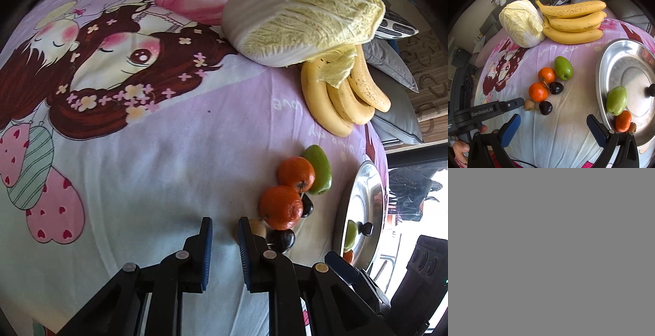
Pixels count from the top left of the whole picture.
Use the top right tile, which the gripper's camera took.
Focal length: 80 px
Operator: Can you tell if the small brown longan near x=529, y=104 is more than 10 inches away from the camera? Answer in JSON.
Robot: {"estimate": false}
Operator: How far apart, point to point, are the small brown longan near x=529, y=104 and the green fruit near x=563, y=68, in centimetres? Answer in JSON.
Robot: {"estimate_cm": 9.8}
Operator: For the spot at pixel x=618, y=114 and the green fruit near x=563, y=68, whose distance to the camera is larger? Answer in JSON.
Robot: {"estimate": "green fruit near x=563, y=68"}
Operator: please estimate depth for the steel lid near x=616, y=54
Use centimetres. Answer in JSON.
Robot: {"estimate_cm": 12.1}
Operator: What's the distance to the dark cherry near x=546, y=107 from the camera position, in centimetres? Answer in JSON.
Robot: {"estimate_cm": 14.6}
